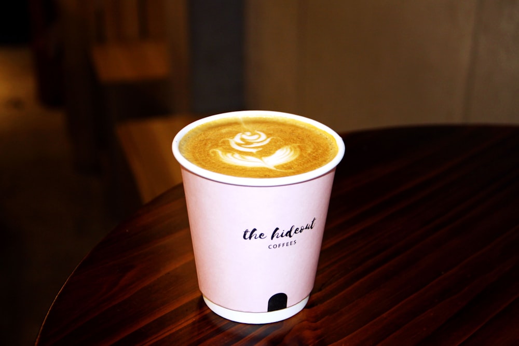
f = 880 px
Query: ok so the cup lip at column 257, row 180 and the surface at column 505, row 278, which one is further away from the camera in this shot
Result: The farther one is the surface at column 505, row 278.
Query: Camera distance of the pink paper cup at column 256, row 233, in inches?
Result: Somewhere near 17.7 in.
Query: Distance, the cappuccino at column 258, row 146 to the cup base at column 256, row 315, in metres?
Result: Close to 0.094 m.
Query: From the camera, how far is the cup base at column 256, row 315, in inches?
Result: Roughly 18.5 in.
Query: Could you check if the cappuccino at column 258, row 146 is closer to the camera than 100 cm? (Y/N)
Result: Y.
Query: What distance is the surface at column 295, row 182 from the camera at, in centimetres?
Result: Estimated at 43.4 cm.
